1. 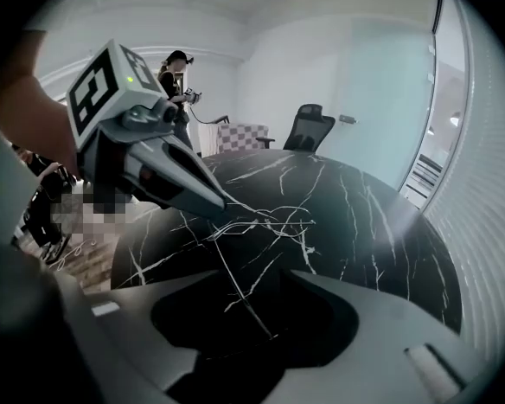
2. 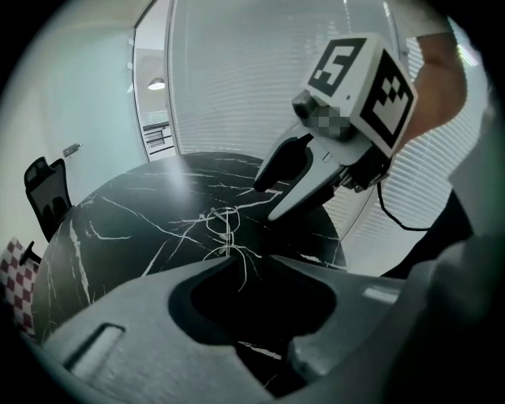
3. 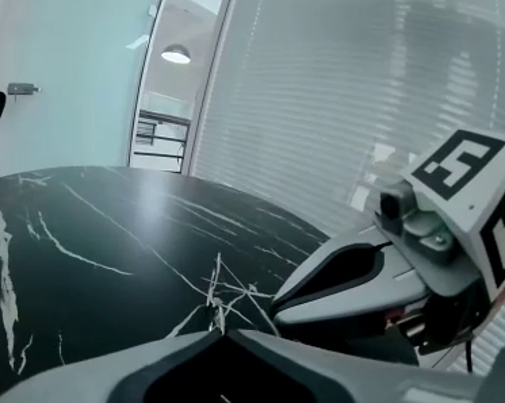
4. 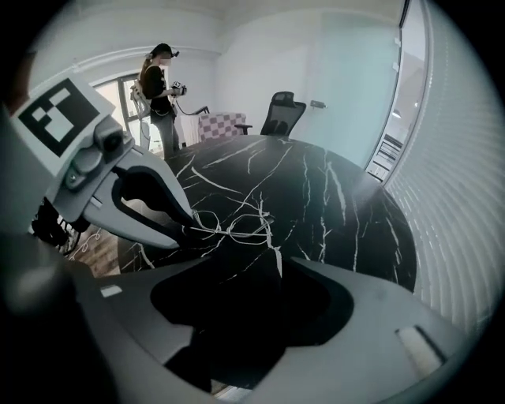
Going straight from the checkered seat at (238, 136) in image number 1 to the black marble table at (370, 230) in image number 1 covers 1428mm.
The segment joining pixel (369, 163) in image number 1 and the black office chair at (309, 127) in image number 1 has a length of 782mm.
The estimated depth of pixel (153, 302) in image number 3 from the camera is 153mm.
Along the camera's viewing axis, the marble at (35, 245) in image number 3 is 154mm out.
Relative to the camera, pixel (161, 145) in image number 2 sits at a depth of 1734mm.
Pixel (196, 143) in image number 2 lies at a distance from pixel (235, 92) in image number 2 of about 368mm.
